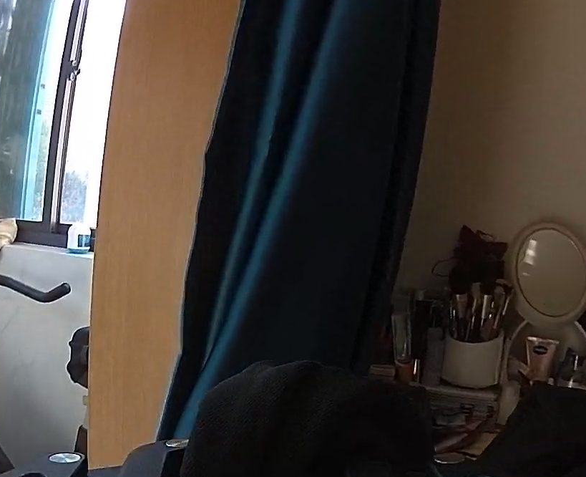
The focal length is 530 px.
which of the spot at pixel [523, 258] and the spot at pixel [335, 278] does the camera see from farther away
I think the spot at pixel [523, 258].
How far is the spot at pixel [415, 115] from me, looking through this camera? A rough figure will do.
The spot at pixel [415, 115] sits about 0.68 metres away.
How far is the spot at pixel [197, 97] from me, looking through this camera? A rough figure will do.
Estimated at 0.64 metres.
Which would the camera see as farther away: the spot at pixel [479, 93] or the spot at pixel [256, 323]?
It would be the spot at pixel [479, 93].
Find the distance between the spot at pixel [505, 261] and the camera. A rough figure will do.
I'd say 1.07 metres.
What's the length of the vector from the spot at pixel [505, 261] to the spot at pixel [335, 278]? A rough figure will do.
Approximately 0.63 metres.
